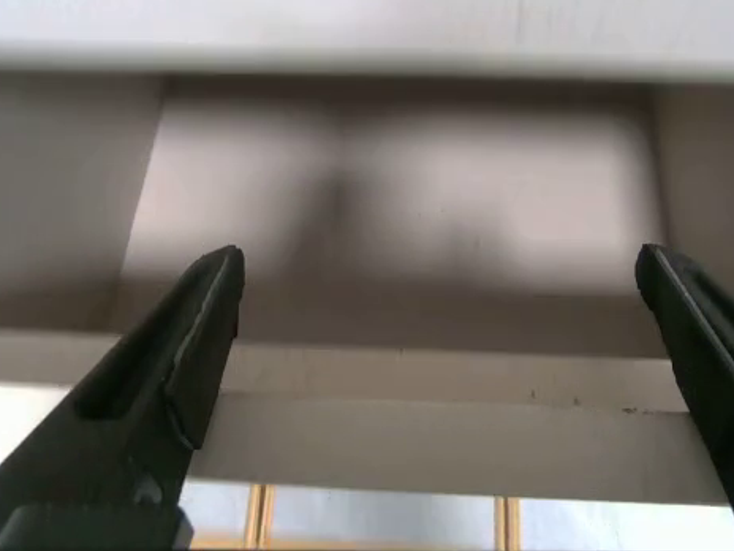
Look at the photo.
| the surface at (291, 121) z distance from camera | 34.0 centimeters. |
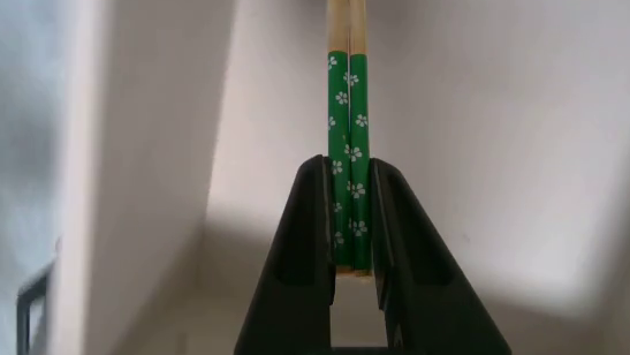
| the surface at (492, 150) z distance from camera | 28.6 centimeters. |
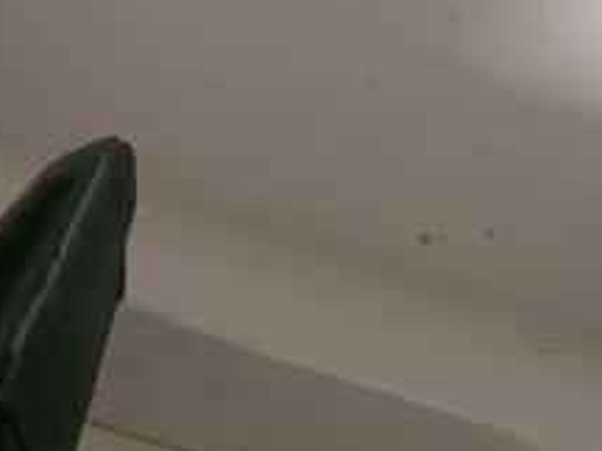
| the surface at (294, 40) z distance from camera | 27.4 centimeters. |
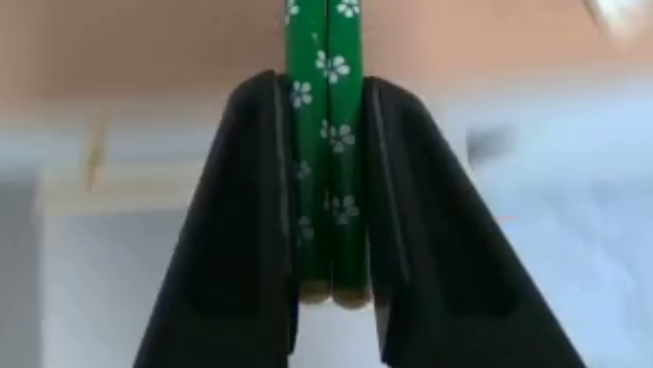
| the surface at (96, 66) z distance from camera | 23.2 centimeters. |
